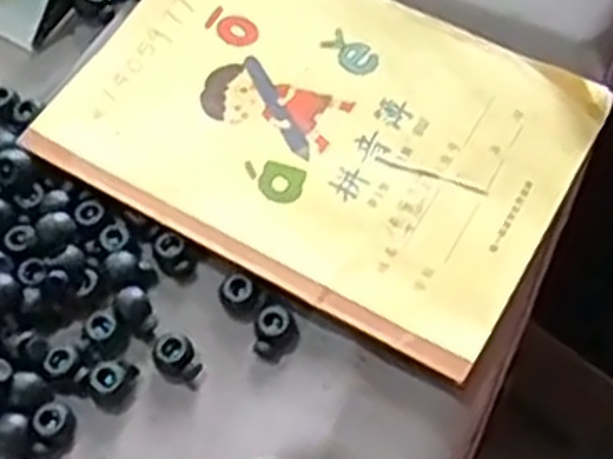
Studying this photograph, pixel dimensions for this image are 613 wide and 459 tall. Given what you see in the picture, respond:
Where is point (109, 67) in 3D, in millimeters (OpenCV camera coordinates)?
(-87, -72, 458)

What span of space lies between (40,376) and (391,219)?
14.7 cm

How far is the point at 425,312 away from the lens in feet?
1.306

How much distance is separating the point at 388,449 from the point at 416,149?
12.5 centimetres

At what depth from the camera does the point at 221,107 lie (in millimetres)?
448

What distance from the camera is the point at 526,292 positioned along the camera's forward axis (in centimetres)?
41.1

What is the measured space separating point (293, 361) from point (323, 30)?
0.153 m

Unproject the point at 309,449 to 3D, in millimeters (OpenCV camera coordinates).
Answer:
(1, 79, 384)

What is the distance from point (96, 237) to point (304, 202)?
0.282 ft

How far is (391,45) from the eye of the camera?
0.458 metres

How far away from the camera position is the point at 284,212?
421 mm

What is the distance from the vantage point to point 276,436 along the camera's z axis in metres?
0.387

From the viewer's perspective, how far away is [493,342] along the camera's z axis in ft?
1.313

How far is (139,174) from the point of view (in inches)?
16.94

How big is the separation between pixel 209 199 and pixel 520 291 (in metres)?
0.130

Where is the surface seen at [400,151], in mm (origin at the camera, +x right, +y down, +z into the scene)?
(39, -33, 434)

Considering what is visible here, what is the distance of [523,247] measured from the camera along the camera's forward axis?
41.0 centimetres

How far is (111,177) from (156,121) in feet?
0.113
